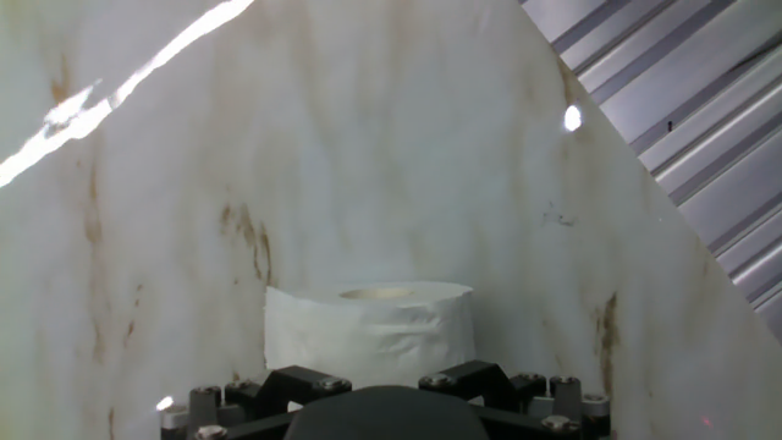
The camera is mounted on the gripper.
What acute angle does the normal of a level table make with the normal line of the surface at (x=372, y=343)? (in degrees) 5 degrees
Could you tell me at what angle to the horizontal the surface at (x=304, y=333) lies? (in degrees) 36 degrees
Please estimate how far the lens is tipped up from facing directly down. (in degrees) 2 degrees
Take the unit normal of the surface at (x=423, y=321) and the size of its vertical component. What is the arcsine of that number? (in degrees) 62 degrees
